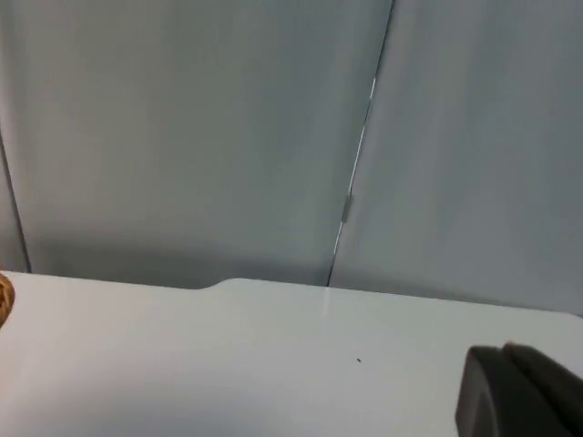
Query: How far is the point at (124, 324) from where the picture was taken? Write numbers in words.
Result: Sixty-five centimetres.
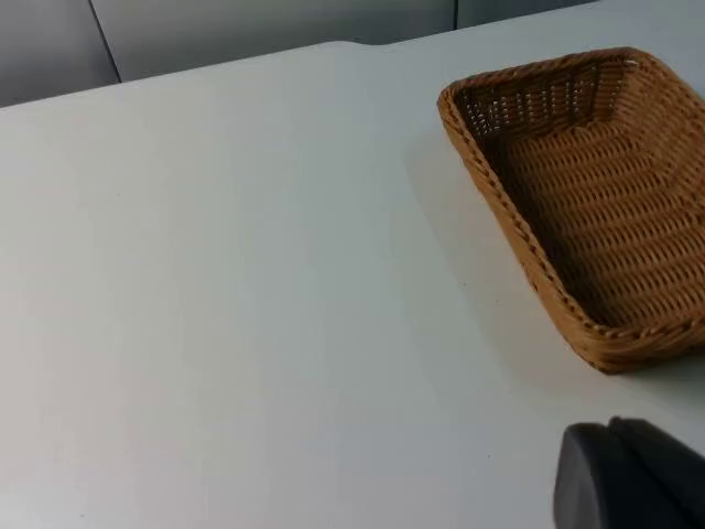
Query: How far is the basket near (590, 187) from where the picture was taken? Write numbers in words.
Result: Fifty-six centimetres.
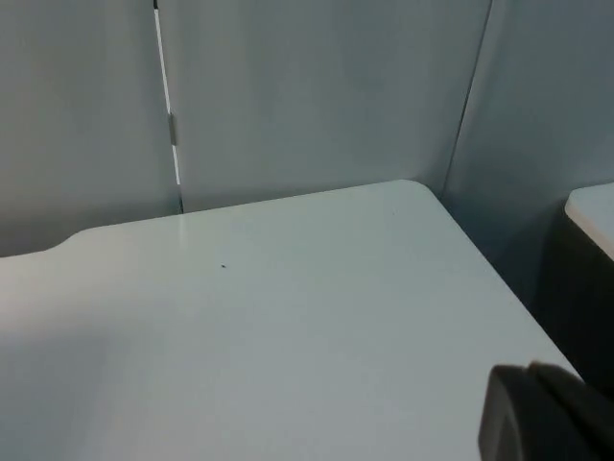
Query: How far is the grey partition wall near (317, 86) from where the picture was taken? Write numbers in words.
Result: Seventy-four centimetres.
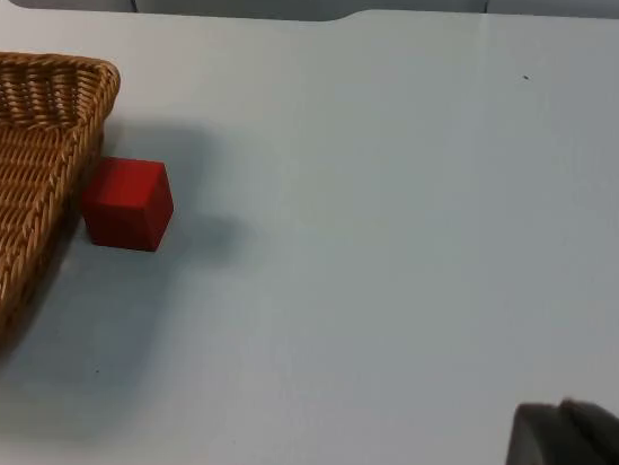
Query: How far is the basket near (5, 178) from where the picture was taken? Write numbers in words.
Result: Fifty-seven centimetres.
